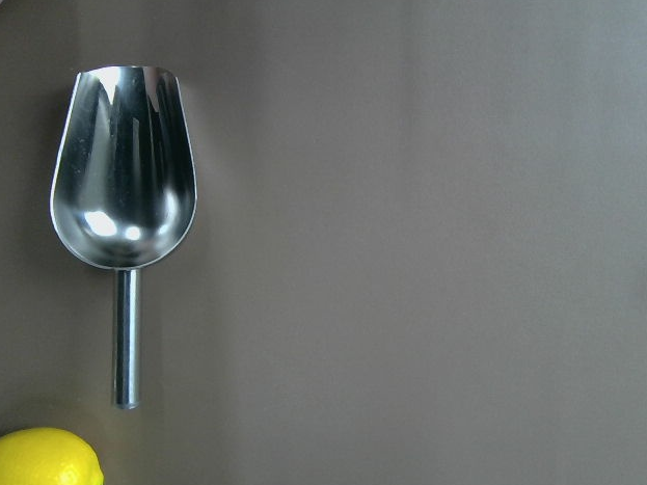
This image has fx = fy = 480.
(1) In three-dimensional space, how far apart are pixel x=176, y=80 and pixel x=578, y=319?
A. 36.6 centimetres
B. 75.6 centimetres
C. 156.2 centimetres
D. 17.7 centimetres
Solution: A. 36.6 centimetres
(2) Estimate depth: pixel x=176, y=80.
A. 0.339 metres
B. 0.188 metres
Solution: A. 0.339 metres
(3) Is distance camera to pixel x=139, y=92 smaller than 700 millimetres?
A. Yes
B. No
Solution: A. Yes
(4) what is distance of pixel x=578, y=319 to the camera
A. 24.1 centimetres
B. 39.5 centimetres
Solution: B. 39.5 centimetres
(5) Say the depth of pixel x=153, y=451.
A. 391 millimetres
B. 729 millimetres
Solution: A. 391 millimetres
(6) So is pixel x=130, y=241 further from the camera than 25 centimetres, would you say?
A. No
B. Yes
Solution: B. Yes
